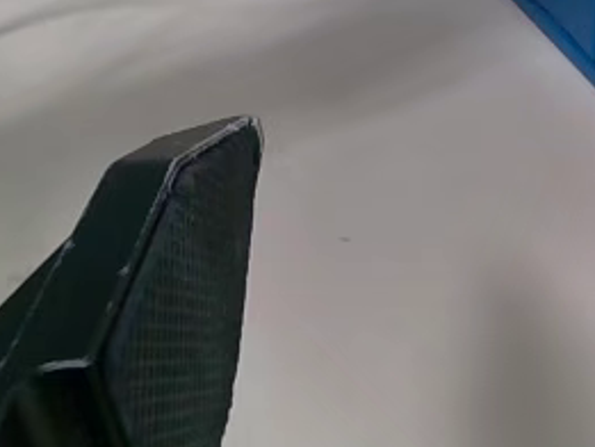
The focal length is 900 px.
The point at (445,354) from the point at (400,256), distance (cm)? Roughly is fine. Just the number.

3

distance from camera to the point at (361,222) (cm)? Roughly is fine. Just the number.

24

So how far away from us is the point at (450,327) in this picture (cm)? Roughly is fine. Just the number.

21

